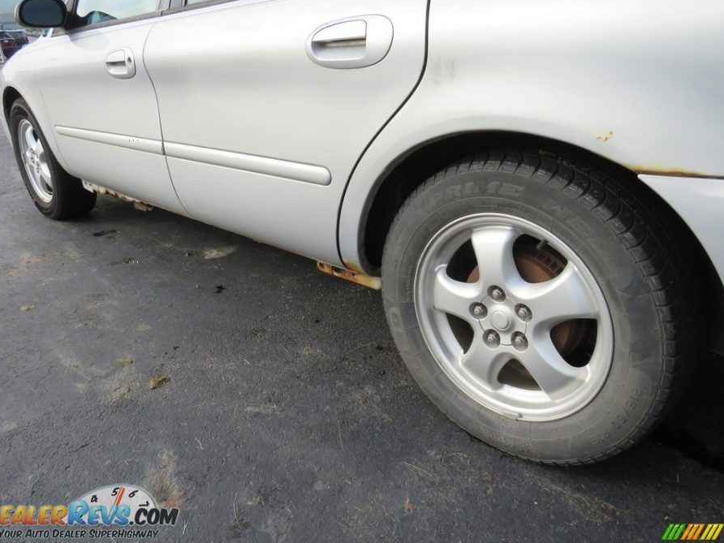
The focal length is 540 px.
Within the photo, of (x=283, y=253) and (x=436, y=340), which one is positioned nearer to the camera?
(x=436, y=340)

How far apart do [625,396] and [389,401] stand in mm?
840

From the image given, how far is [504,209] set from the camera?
1.50 metres

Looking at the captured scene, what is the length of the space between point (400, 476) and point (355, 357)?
67 centimetres

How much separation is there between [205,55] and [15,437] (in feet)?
5.04

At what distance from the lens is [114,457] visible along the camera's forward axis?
1786mm

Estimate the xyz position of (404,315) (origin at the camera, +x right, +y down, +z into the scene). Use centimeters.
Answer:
(14, 15, 182)

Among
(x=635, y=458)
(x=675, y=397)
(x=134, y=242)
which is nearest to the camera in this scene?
(x=675, y=397)

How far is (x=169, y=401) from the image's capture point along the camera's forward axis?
2039 millimetres

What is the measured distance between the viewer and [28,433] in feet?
6.24

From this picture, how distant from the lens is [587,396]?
1.52m

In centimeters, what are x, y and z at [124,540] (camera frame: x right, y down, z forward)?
(-67, 76, 153)

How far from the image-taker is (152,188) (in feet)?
8.88

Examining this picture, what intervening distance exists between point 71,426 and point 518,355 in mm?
1560

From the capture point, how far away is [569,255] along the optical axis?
1.45 m

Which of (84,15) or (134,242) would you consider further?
(134,242)

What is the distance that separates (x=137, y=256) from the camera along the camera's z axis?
3306mm

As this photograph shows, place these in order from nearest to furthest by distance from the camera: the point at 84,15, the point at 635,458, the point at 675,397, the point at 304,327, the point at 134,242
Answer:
the point at 675,397
the point at 635,458
the point at 304,327
the point at 84,15
the point at 134,242

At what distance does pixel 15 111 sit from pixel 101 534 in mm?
3309

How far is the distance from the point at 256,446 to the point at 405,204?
94 centimetres

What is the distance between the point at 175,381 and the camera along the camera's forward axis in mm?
2148

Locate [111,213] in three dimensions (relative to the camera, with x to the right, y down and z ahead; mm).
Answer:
(-1891, -441, 4080)

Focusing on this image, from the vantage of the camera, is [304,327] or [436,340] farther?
[304,327]
